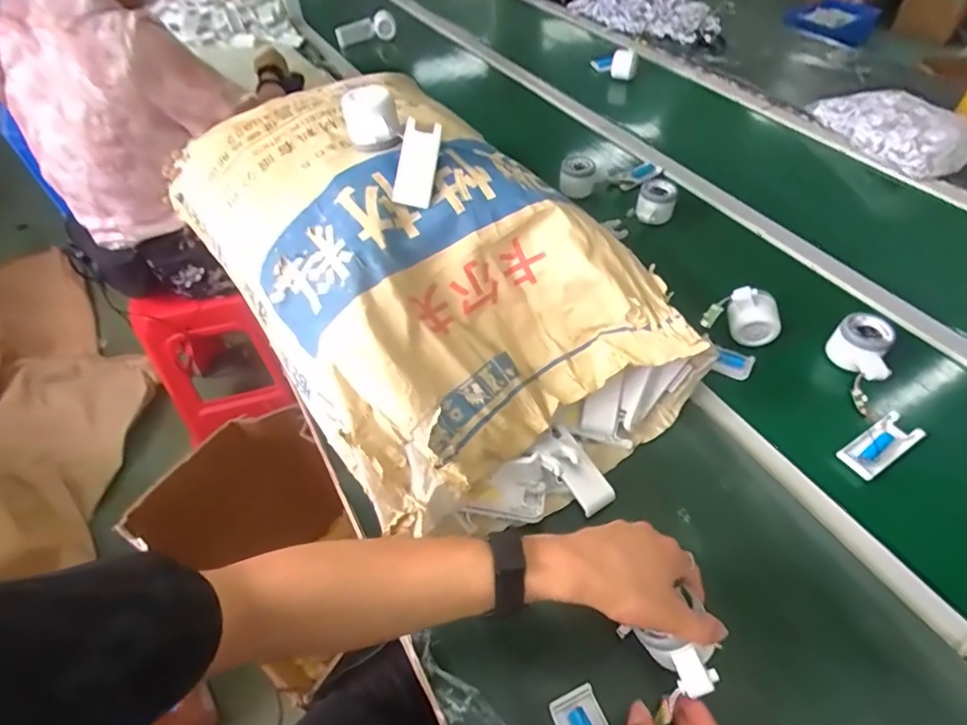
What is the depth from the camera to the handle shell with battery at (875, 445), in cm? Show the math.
Edges: (859, 475), (919, 427)
True size across the line of sight ≈ 8.7 cm
Size in pixels = √((919 - 859)² + (475 - 427)²) = 77 px
Focal length ≈ 520 px
Depth = focal length · true size / size in pixels = 520 · 8.7 / 77 = 58.8 cm
